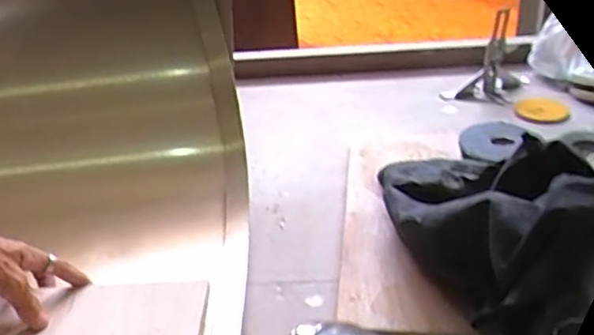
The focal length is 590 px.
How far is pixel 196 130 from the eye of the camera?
0.661m

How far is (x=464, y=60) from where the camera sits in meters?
1.300

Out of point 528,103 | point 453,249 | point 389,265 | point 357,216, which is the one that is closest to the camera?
point 453,249

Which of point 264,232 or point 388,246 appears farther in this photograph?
point 264,232

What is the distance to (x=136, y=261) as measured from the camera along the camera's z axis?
0.658 metres

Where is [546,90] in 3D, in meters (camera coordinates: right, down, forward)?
(0.485, -0.150, 1.147)

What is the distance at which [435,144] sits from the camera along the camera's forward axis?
89.1cm

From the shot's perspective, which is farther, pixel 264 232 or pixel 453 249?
pixel 264 232

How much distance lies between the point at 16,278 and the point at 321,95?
2.421 feet

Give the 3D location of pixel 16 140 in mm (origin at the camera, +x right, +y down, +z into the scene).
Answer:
(-306, -30, 643)

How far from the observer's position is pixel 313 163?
2.908 feet

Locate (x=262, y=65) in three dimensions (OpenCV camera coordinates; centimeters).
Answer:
(-7.2, -21.5, 123.8)

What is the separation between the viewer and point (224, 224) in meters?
0.645

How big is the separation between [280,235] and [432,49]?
2.381ft

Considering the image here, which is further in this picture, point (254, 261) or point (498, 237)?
point (254, 261)

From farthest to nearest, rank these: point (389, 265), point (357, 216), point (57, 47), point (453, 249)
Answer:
point (57, 47) → point (357, 216) → point (389, 265) → point (453, 249)

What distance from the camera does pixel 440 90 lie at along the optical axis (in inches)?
45.14

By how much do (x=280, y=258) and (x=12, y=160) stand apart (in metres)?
0.316

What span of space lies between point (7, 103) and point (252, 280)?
0.329 meters

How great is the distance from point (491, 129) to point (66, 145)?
0.627 meters

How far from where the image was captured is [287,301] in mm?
603

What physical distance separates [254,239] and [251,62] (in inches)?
23.09

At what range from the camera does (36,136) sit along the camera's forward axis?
0.644 metres
